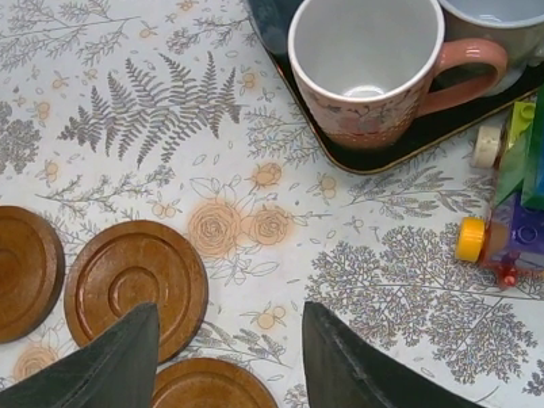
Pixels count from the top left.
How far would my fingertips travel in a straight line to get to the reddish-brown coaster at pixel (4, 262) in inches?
About 12.8 inches.
